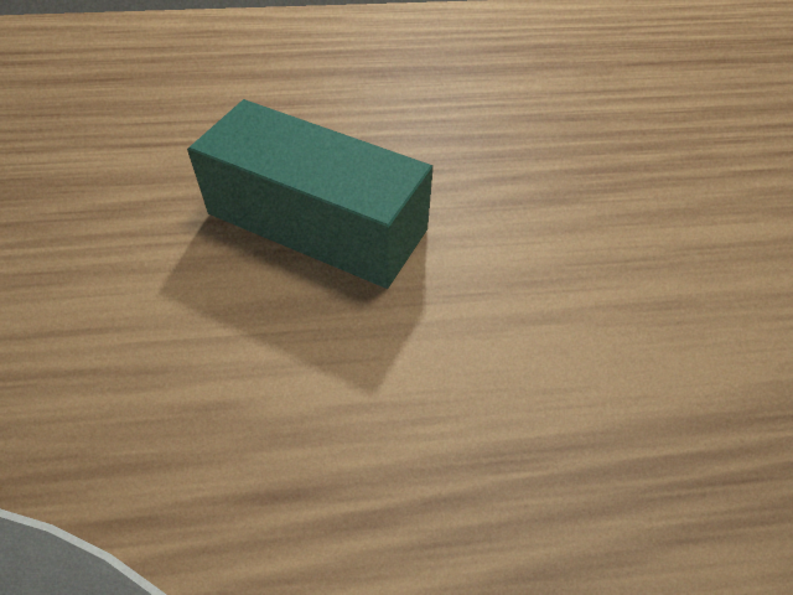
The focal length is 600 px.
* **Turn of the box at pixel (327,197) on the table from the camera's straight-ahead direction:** 64°
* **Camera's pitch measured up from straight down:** 37°
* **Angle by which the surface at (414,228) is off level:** 90°
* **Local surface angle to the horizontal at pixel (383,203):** 0°
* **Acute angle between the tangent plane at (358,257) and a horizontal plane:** 90°
